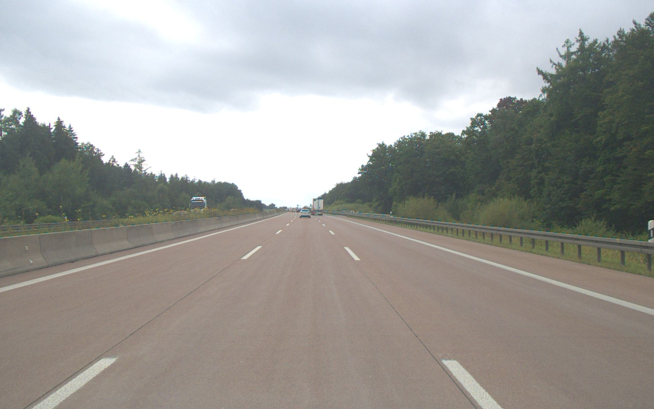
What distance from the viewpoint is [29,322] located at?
773cm

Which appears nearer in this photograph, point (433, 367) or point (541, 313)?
point (433, 367)

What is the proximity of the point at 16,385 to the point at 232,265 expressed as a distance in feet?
35.1

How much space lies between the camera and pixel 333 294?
1050 centimetres

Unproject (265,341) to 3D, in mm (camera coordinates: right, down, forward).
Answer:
(-724, 1523, 6827)

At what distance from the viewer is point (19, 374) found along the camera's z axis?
544 centimetres

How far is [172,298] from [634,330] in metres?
6.95

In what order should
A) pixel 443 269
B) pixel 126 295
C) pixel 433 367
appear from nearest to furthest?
pixel 433 367, pixel 126 295, pixel 443 269

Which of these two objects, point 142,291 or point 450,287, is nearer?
point 142,291

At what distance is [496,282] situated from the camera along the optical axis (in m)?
12.6

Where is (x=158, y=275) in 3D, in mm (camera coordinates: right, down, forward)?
(-3840, 1534, 13376)

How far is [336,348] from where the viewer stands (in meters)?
6.45

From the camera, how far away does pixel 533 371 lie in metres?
5.62

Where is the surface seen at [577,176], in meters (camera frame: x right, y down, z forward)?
(28.12, -3.02, 65.99)

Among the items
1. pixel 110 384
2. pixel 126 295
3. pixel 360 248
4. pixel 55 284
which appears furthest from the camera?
pixel 360 248

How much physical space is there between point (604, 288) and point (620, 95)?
39336mm

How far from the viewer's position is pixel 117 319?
805cm

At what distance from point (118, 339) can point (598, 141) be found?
56.9m

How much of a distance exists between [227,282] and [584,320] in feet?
22.4

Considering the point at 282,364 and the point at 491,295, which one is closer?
the point at 282,364

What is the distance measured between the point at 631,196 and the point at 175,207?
3904 cm

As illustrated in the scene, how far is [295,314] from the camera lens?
28.1 ft

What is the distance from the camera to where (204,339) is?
692 cm
